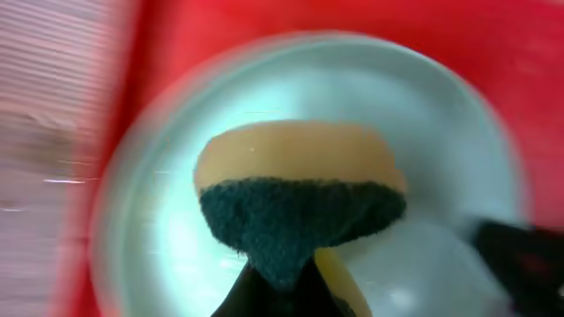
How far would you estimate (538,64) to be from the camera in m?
0.139

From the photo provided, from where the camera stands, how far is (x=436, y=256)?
151mm

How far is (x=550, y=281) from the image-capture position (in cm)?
12.6

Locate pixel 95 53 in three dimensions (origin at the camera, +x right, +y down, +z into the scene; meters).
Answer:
(-0.077, -0.044, 0.116)

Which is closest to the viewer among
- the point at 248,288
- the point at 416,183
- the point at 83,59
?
the point at 248,288

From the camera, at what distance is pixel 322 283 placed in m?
0.068

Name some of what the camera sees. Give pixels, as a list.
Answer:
- sponge [300, 198]

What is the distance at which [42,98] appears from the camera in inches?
4.62

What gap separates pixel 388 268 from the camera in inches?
5.89

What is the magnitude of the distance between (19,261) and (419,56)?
206 mm

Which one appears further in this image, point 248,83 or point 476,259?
point 476,259

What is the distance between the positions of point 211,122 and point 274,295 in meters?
0.079

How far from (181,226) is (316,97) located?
0.086 m

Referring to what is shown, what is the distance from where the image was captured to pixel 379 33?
0.128 meters

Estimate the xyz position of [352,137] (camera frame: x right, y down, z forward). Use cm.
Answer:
(3.1, -1.0, 12.9)

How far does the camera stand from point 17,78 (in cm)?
11.5

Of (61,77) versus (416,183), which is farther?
(416,183)

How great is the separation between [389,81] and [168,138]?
10.2 centimetres
